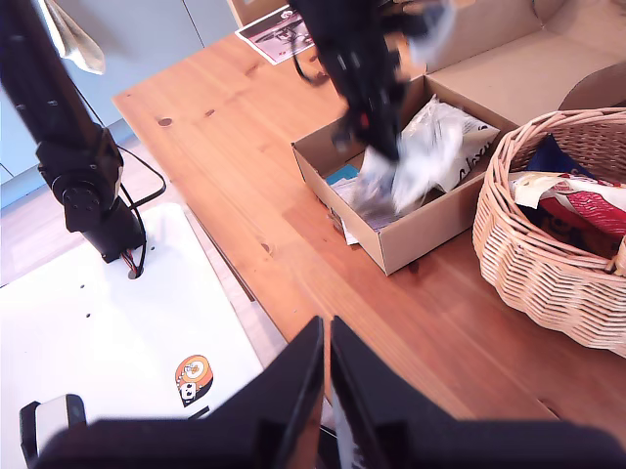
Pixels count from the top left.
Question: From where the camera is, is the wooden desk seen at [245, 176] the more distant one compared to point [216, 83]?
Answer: No.

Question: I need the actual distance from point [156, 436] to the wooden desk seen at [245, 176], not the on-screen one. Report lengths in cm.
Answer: 59.9

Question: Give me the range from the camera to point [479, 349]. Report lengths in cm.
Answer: 39.1

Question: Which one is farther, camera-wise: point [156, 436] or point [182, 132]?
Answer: point [182, 132]

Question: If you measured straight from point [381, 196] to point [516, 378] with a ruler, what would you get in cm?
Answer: 22.3

